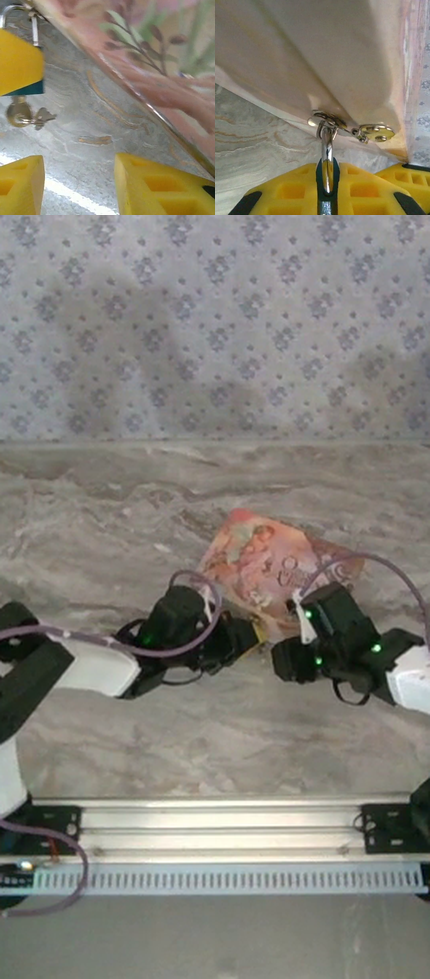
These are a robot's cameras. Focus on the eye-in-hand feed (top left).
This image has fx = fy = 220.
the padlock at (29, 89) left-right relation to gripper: left
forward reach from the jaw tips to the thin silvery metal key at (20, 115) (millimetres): 18
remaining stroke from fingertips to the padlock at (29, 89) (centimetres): 2
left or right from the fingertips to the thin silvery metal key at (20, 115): left
